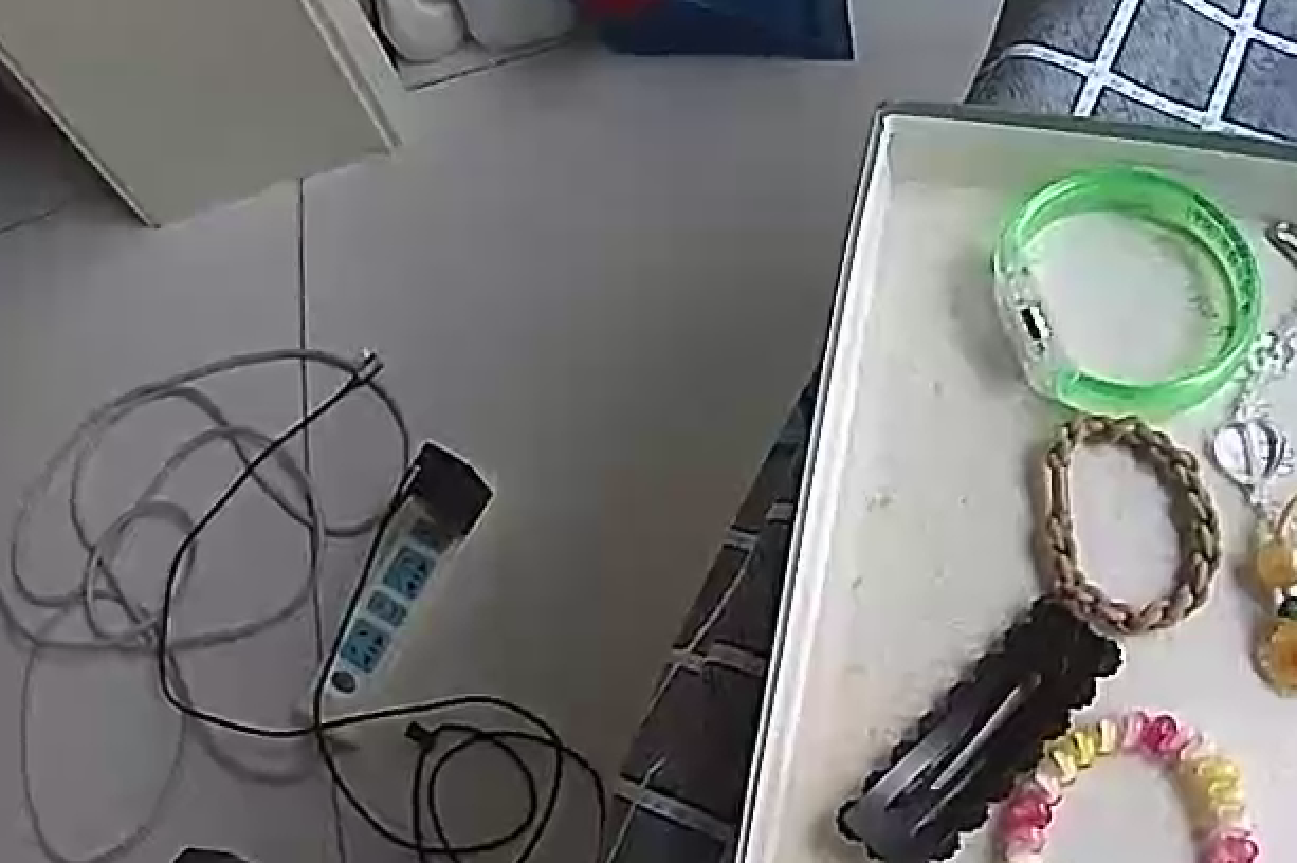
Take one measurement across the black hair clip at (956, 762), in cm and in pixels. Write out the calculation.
Real size ≈ 7.9 cm
Opposite edges: (871, 855), (1087, 622)
Apparent size = √((1087 − 871)² + (855 − 622)²) = 318 px
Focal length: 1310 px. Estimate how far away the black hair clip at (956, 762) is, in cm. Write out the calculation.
Distance from the camera = focal length × real size / apparent size = 1310 × 7.9 / 318 = 32.5 cm
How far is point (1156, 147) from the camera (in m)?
0.357
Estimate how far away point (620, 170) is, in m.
1.090
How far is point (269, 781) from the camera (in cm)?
91.6
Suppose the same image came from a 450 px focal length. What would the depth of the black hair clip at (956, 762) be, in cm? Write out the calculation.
Distance from the camera = focal length × real size / apparent size = 450 × 7.9 / 318 = 11.2 cm
